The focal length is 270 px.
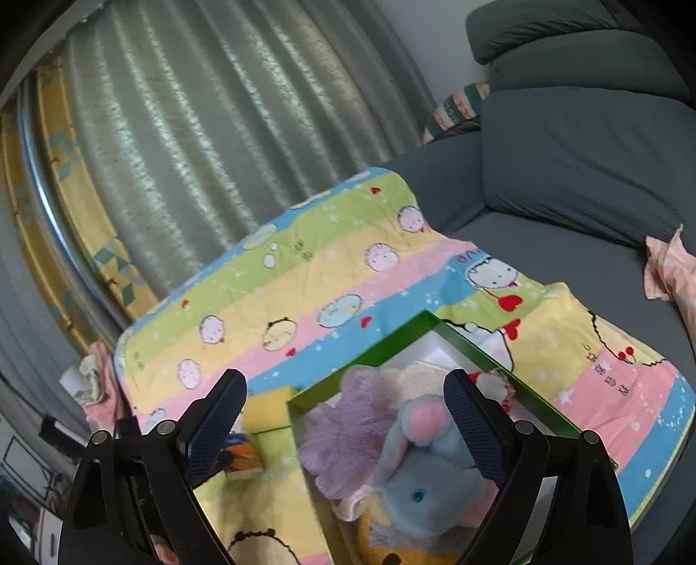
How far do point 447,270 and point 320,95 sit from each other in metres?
0.93

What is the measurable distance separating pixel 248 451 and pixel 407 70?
4.939ft

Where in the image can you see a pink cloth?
(670, 270)

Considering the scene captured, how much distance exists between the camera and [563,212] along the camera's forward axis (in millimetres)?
414

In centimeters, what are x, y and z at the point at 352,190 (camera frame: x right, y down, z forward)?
(1.5, -27.0, 64.1)

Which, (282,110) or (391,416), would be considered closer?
(391,416)

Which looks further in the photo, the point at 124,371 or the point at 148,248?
the point at 148,248

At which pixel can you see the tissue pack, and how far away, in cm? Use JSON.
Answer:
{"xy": [242, 456], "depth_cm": 29.7}

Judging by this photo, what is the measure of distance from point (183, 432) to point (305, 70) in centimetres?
124.7

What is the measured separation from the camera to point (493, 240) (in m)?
0.54

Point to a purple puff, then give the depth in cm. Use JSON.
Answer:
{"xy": [348, 434], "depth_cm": 20.6}

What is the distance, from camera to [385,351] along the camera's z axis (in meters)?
0.31

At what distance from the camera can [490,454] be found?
0.07 metres

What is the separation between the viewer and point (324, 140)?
942 millimetres

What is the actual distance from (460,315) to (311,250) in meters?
0.38

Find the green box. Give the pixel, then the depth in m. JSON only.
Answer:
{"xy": [391, 339], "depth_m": 0.310}

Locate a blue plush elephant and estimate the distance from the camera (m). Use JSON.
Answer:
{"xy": [426, 473], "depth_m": 0.133}

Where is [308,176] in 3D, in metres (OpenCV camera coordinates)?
(-0.151, -0.484, 0.987)

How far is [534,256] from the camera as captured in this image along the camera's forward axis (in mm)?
428

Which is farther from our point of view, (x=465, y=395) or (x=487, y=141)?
(x=487, y=141)

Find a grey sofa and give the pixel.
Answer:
[565, 173]

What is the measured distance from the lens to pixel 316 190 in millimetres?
1013

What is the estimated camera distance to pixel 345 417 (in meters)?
0.22
